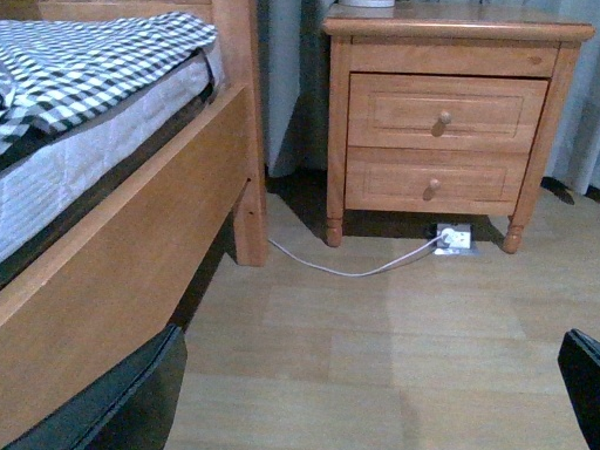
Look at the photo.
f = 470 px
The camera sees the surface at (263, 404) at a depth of 27 in.
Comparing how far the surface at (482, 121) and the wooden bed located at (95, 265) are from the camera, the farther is the surface at (482, 121).
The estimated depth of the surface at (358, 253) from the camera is 42 in.
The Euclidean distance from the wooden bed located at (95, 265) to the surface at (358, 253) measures 29 in.
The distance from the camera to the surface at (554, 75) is 33 in.
